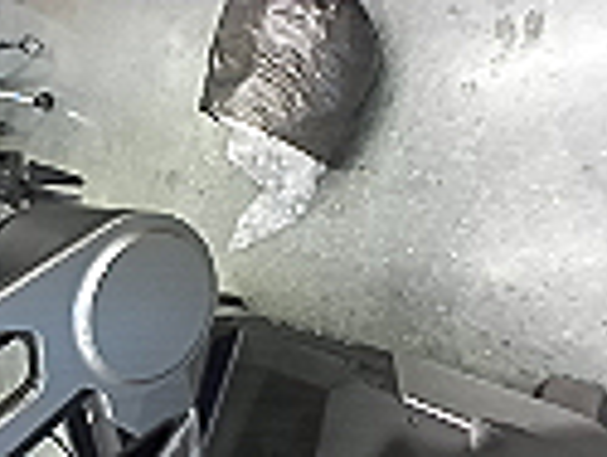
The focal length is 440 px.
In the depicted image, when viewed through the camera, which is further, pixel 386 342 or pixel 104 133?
pixel 104 133

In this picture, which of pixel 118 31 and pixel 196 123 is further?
pixel 118 31

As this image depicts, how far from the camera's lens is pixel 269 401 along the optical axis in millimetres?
550

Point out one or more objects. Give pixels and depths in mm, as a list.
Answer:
- bin (318, 60): 669 mm

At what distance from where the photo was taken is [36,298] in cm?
23.1

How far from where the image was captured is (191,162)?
1.043 metres

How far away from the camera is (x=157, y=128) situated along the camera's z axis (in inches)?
45.14

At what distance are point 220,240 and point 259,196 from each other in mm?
147

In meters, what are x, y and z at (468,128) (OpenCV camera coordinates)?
(0.249, -0.151, 0.681)

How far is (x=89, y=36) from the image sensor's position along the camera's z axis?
1437mm

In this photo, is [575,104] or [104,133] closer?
[575,104]

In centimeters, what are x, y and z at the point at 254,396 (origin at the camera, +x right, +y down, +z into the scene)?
(-6.3, 21.7, 56.4)

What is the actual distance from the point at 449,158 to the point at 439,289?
202 mm

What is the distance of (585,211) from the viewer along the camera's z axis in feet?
1.922

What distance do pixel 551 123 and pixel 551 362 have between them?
0.318 meters

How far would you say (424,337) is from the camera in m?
0.678

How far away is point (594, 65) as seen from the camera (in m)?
0.600

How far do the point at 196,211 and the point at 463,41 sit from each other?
641mm
